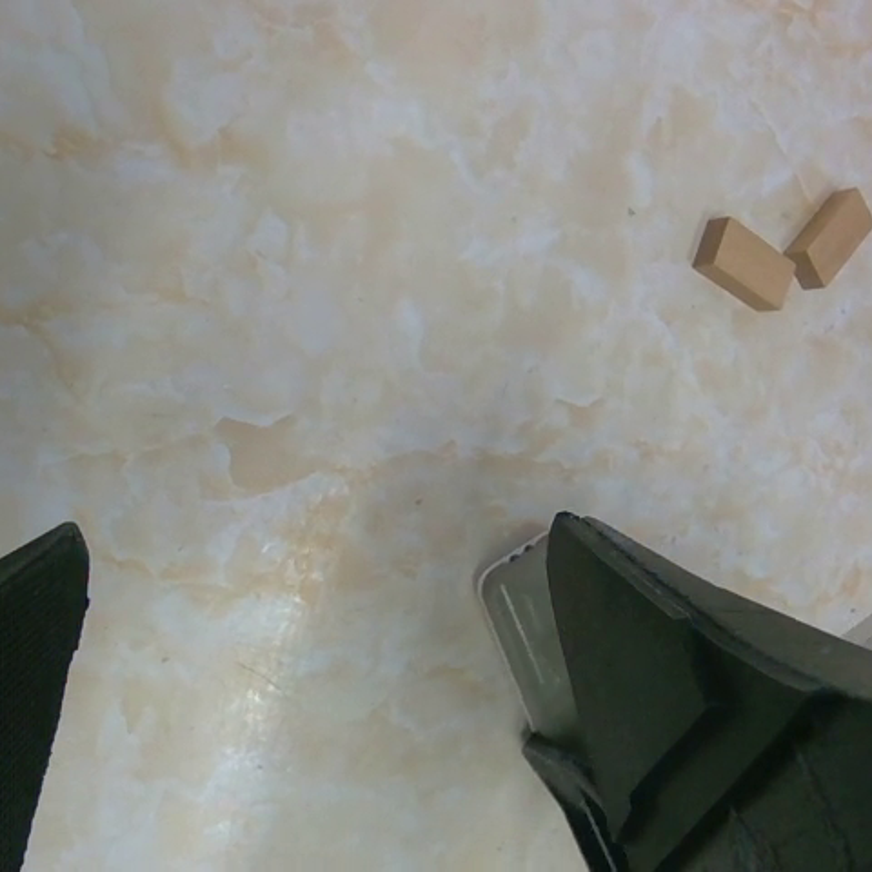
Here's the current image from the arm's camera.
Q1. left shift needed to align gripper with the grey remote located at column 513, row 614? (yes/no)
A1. no

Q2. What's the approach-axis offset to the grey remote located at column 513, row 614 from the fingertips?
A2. 7.3 centimeters

